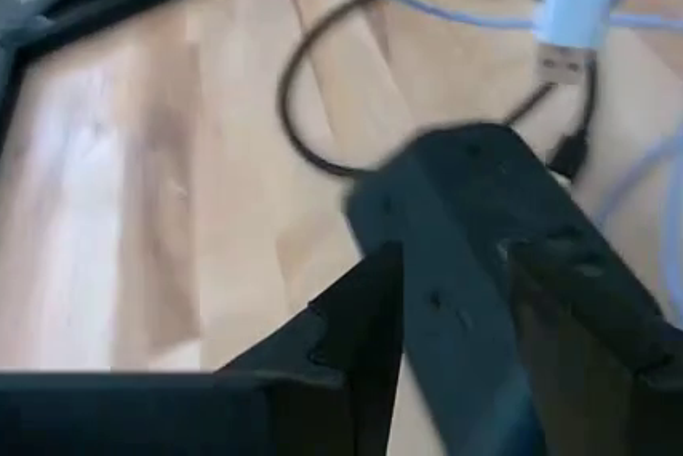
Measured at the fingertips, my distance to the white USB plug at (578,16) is six centimetres.
